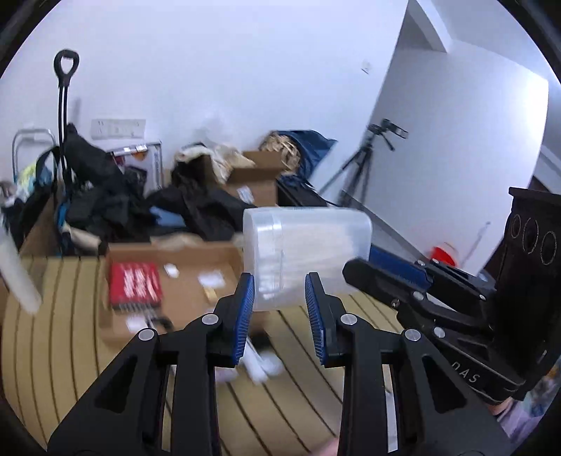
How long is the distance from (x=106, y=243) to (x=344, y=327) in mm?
598

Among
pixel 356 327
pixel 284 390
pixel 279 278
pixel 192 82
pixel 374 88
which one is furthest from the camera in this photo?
pixel 374 88

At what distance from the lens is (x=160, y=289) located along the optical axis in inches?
14.29

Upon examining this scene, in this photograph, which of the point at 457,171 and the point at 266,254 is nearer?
the point at 266,254

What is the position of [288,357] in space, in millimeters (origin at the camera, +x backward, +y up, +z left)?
(-369, -265, -19)

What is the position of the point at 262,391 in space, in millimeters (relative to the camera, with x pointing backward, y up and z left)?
(-294, -292, 28)

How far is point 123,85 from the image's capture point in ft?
1.770

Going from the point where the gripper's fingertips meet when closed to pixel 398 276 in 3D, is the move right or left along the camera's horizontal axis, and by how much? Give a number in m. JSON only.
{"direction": "right", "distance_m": 0.068}

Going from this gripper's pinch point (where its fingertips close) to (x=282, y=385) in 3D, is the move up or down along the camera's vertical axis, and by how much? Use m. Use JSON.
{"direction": "down", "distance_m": 0.259}

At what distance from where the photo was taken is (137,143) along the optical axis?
714 mm

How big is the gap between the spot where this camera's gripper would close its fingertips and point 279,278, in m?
0.004

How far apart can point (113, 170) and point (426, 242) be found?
2.645 meters

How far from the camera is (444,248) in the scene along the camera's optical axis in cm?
180.5

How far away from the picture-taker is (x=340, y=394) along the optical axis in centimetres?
31.6

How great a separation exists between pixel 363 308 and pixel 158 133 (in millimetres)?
974

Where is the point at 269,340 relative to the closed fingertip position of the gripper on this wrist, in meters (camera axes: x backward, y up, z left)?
(-0.240, -0.187, 0.017)

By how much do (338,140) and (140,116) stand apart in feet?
3.653

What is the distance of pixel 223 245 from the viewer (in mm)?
497

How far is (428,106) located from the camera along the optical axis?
1.712 metres

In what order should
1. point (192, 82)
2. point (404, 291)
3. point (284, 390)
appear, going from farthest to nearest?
1. point (192, 82)
2. point (284, 390)
3. point (404, 291)

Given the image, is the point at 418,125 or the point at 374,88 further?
the point at 418,125

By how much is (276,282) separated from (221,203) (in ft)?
1.446

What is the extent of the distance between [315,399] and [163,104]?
1.037 meters

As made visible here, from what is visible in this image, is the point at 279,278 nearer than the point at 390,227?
Yes

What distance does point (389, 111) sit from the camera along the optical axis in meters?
2.104

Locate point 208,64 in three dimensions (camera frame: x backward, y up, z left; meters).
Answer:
(-0.672, 0.650, 0.285)

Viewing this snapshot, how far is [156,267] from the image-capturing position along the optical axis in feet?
1.395
